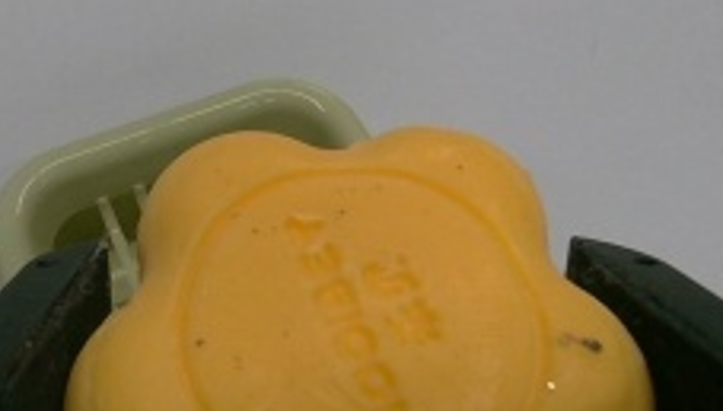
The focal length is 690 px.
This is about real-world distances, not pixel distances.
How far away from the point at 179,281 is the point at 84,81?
145mm

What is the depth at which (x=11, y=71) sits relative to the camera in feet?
0.627

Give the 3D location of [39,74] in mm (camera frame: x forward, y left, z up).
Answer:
(192, 93, 38)

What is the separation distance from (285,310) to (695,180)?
0.171 metres

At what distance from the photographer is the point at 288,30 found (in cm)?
21.3

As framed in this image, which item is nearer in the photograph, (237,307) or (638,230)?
(237,307)

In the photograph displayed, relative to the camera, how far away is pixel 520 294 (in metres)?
0.072

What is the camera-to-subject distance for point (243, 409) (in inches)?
2.43

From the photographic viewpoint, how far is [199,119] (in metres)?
0.155

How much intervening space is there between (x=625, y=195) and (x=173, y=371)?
163 millimetres

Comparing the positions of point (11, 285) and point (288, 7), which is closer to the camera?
point (11, 285)

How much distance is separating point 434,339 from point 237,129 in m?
0.104

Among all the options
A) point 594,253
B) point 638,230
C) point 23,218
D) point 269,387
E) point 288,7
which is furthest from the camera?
point 288,7

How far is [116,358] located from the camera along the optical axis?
65 mm

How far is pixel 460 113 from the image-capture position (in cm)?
20.6

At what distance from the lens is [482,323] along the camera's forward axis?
0.069 m

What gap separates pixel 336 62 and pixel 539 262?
142mm

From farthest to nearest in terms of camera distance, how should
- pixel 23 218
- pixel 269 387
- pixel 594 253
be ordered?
pixel 23 218 → pixel 594 253 → pixel 269 387

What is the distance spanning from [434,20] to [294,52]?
0.046 meters

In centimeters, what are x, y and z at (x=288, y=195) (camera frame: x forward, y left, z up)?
(7.5, 0.8, 0.1)

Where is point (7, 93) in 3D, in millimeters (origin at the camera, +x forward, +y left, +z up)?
(187, 101, 32)

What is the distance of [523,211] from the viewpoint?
8.2 cm

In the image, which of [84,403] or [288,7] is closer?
[84,403]
